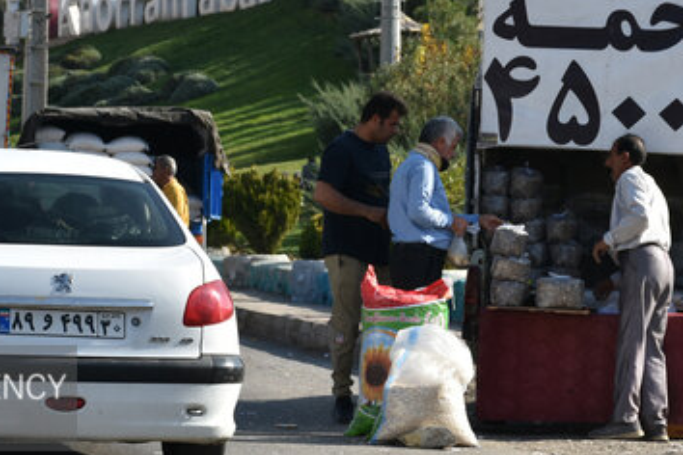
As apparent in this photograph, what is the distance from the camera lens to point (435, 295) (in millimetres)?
10590

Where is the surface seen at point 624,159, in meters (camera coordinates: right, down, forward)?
(1.80, -0.44, 11.27)

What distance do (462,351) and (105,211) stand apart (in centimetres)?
265

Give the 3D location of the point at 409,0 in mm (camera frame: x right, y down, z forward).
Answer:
(2018, -6670, 51634)

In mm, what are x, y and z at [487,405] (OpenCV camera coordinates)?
(935, 1147, 11412)

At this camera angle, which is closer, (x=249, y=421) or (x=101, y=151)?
(x=249, y=421)

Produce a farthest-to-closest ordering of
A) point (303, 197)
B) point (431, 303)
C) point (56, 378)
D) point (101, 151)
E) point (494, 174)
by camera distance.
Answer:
point (303, 197)
point (101, 151)
point (494, 174)
point (431, 303)
point (56, 378)

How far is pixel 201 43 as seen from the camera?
219 feet

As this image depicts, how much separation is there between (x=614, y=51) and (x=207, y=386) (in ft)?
16.4

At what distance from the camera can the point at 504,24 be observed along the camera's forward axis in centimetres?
1196

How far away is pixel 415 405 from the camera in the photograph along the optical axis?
33.2ft

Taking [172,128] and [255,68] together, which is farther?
[255,68]

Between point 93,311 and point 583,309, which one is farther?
point 583,309

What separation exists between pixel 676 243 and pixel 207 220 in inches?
363

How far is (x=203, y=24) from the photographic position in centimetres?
7000

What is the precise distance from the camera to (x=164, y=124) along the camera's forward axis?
22067mm

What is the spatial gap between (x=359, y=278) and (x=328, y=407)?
1373 millimetres

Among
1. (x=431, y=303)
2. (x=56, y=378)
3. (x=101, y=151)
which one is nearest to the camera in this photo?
(x=56, y=378)

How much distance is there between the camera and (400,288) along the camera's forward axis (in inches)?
433

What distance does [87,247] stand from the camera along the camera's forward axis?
8.16 m

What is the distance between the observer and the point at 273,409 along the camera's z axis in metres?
12.0

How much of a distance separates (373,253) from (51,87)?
53.8 m

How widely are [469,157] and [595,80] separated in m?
1.28
